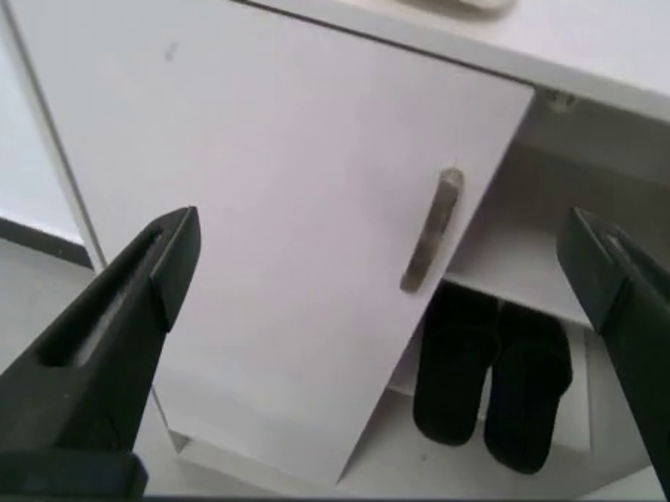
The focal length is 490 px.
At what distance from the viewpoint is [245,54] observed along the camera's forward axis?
9.77 inches

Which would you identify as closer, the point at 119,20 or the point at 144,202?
the point at 119,20

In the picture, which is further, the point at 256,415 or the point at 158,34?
the point at 256,415

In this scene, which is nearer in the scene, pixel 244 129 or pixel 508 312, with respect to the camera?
pixel 244 129

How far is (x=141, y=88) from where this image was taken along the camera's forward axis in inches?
11.02

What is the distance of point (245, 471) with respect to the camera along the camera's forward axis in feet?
2.88

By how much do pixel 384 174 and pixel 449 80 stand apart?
69mm

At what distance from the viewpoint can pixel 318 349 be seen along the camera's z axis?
460mm

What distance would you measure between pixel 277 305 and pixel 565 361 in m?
0.40

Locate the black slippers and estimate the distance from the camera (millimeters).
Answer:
[499,382], 614 millimeters

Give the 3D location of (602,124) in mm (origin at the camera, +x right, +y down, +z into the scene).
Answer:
(301, -144, 540)

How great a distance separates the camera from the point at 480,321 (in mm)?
642

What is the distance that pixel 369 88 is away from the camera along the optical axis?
24.5 centimetres

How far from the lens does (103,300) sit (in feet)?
0.30

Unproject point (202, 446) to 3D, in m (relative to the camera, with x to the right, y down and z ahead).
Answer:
(-0.236, 0.349, 0.883)

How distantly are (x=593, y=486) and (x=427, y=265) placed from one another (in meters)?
0.41

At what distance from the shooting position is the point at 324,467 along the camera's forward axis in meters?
0.72

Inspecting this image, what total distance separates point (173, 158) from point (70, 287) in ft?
2.90
